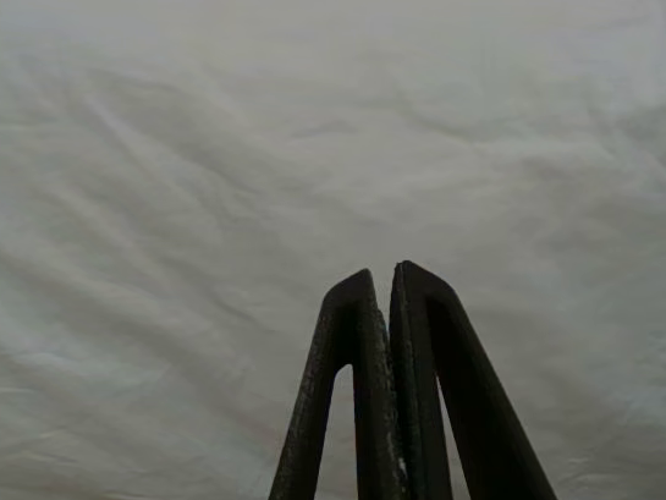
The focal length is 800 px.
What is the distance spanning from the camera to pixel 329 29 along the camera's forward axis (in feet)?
1.76

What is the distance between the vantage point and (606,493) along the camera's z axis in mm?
607

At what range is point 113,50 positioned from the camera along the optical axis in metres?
0.52

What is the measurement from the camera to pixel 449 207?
20.66 inches

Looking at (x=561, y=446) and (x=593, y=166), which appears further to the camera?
(x=561, y=446)

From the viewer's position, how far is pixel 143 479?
597mm

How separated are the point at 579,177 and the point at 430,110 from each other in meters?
0.10

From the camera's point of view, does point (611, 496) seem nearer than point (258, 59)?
No

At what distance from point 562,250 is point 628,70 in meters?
0.12

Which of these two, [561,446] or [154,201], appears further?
[561,446]

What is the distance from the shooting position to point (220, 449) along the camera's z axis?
592mm

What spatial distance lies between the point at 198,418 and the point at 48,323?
12.7 cm

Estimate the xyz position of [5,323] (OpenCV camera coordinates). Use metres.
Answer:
(-0.226, 0.051, 0.544)

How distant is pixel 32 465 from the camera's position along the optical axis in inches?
23.01

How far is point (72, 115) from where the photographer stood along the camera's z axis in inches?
20.53

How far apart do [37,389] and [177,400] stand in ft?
0.33

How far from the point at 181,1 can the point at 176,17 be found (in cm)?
1.4

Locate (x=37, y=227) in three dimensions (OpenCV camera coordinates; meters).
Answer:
(-0.197, -0.014, 0.531)

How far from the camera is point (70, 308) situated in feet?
1.79

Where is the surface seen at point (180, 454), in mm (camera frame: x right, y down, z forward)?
(-116, 154, 590)

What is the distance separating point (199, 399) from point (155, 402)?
0.105ft
